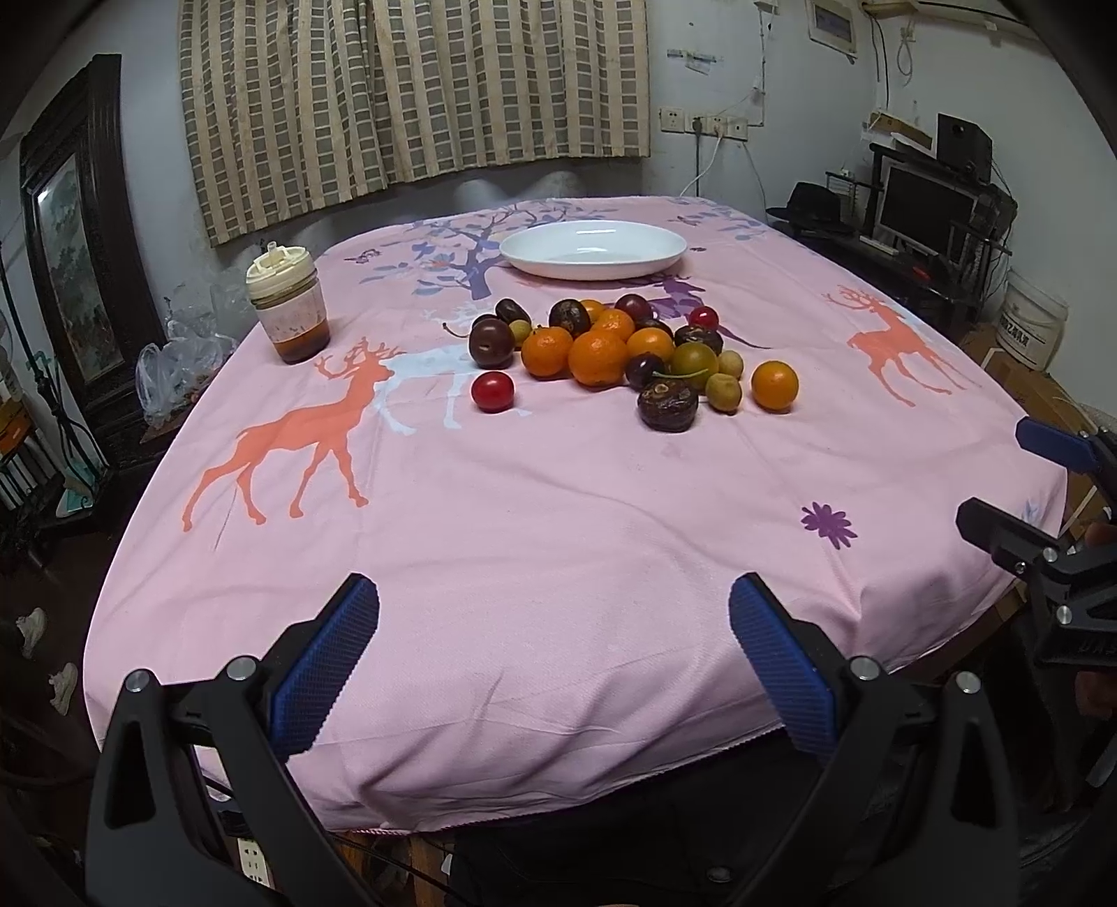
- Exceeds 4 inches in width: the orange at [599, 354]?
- no
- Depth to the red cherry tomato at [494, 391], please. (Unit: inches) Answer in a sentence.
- The depth is 12.0 inches.
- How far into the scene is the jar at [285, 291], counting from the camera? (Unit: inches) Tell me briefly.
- Roughly 14.1 inches from the viewpoint.
